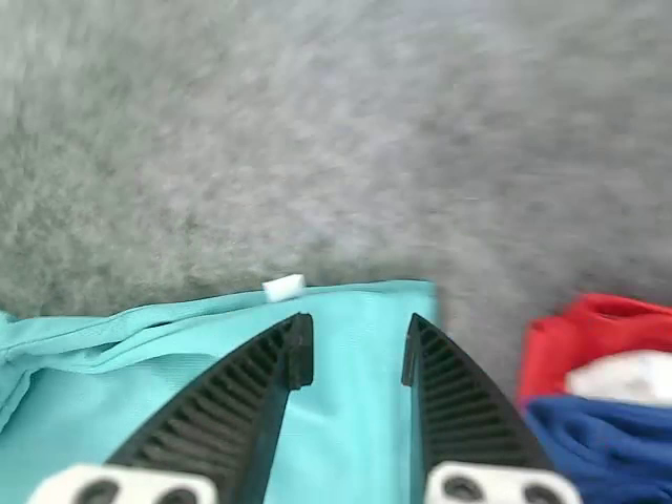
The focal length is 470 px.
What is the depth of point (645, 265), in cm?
21.3
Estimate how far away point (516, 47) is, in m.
0.187
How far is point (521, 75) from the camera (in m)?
0.190
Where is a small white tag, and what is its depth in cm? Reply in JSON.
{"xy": [282, 287], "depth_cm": 20.9}
